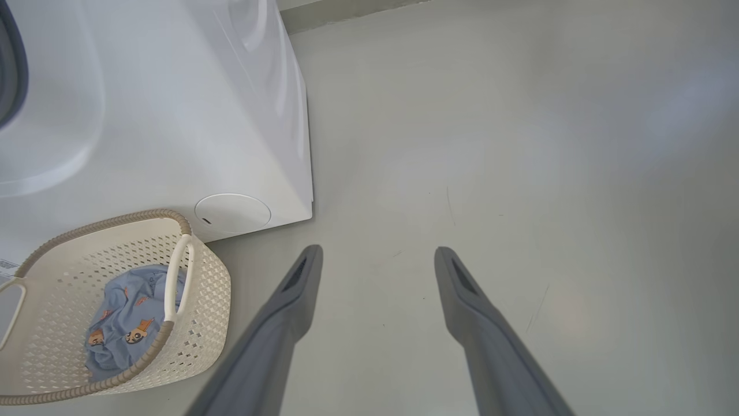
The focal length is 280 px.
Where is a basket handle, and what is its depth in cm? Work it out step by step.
Pixel: (186, 240)
Endpoints: (171, 320), (186, 234)
Apparent size = √((186 - 171)² + (320 - 234)²) = 87 px
Real size ≈ 10.2 cm
Depth = focal length × real size / apparent size = 280 × 10.2 / 87 = 32.8 cm
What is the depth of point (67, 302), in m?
0.427
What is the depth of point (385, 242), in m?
0.454
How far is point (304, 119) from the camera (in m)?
0.594
